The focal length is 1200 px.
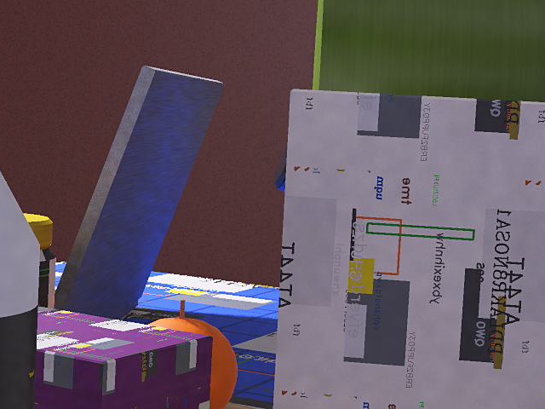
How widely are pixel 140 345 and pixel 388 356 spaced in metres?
0.154

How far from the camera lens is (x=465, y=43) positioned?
0.445 meters

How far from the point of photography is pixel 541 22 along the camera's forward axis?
446 millimetres

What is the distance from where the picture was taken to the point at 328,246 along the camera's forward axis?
1.255ft

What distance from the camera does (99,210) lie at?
685mm

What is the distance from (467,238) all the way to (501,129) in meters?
0.036

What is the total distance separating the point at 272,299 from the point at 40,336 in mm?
582

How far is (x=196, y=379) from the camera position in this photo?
527 mm

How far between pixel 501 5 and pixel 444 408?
6.26 inches

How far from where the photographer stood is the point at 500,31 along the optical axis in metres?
0.445

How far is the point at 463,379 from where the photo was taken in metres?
0.380

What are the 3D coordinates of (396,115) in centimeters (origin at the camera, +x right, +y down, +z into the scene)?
(3.9, -2.8, 37.7)

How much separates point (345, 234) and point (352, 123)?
0.117ft

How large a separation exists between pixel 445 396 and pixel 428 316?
26 millimetres

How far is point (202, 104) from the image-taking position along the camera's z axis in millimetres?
903

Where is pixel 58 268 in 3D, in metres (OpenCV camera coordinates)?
(-0.216, 0.065, 1.209)

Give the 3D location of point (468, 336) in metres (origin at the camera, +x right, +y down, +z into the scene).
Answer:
(0.062, 0.042, 0.379)

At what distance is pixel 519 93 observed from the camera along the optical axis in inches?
17.51
